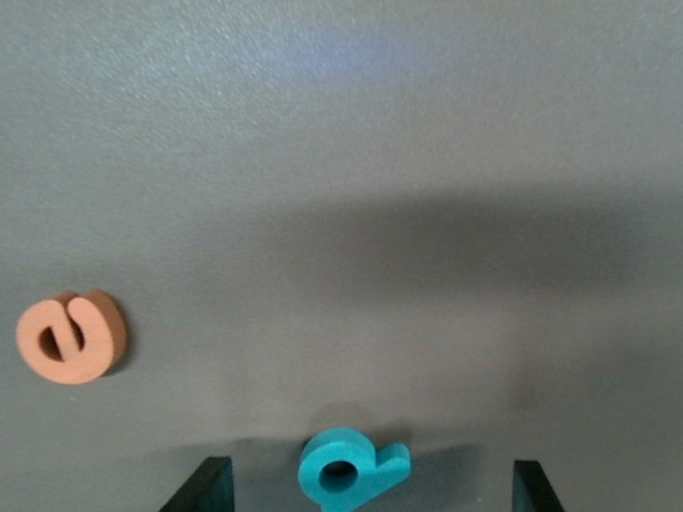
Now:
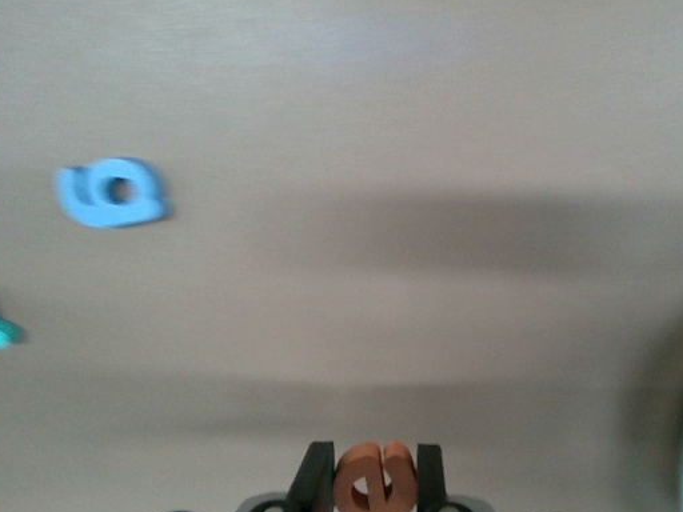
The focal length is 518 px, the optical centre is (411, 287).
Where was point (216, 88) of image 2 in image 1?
out of view
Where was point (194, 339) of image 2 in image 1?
[174, 131]
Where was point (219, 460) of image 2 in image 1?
[242, 336]
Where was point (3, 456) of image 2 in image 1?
out of view
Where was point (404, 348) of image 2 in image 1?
[500, 99]
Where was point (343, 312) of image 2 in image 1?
[398, 49]
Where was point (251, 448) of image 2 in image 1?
[287, 308]
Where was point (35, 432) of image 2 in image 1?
out of view
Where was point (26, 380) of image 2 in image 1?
out of view
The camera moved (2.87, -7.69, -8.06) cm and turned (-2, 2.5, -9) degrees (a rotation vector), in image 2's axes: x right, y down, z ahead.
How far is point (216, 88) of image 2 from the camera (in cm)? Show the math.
Same point in image 1: out of view, so can't triangulate
Estimated depth ≈ 18.4 cm
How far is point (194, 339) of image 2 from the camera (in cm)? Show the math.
Same point in image 1: (174, 131)
Lens distortion: small
Without the rotation = (174, 131) rotated by (2, -2.5, 9) degrees = (173, 69)
Disparity in y = 69 - 339 = -270 px
Pixels from centre = 69 - 287 = -218 px
Depth = (focal length * move down - pixels from centre * move ahead) / disparity = (518 * (-7.69) - (-218) * (-8.06)) / (-270) = (-3983.42 - 1757.08) / (-270) = -5740.5 / (-270) = 21.3 cm
